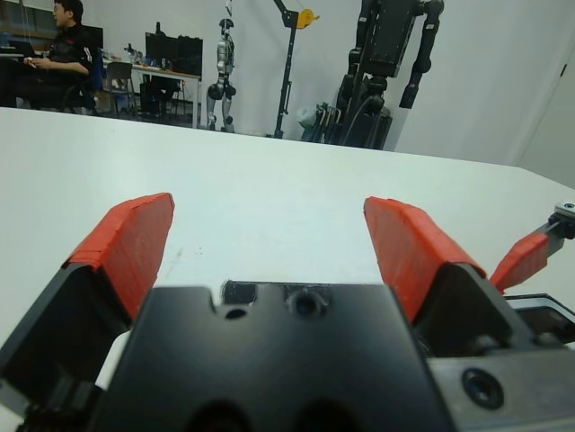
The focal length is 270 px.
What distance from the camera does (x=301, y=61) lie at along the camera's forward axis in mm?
2784

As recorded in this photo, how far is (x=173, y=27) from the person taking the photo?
2970mm

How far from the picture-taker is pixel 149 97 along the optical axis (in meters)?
3.340

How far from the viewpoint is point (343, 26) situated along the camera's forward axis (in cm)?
261.3

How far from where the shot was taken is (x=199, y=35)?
2964mm

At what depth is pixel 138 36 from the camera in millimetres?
3036

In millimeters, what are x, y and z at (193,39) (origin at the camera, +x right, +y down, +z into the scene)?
(-843, -2054, 2954)

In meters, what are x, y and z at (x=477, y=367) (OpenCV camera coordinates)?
(0.037, 0.025, 0.048)

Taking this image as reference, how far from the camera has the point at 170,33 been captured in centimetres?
299.8

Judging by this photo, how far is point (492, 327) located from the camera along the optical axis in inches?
2.48

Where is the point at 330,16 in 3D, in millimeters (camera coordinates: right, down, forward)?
(575, -2017, 2583)

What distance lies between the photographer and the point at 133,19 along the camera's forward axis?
9.726ft
